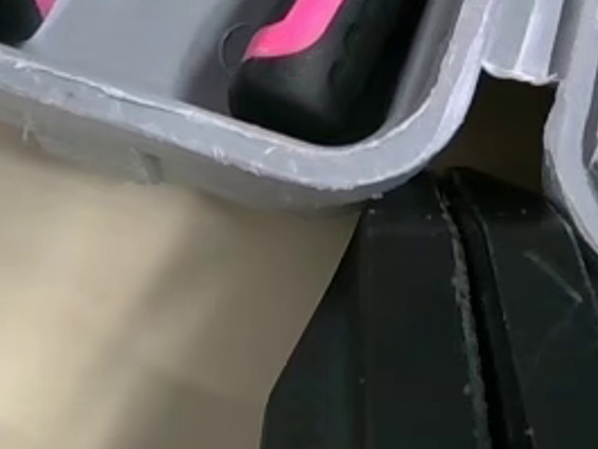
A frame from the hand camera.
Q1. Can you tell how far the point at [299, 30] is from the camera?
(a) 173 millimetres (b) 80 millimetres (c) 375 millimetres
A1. (b)

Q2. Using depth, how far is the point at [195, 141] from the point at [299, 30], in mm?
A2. 15 millimetres

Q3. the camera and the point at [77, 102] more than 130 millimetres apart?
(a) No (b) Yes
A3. (a)

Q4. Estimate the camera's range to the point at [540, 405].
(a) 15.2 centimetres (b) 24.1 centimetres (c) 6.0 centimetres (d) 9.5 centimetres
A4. (c)

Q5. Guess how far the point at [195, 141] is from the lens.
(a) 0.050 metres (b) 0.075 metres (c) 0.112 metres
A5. (b)

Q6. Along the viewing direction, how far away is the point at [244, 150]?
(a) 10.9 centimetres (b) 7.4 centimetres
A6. (b)

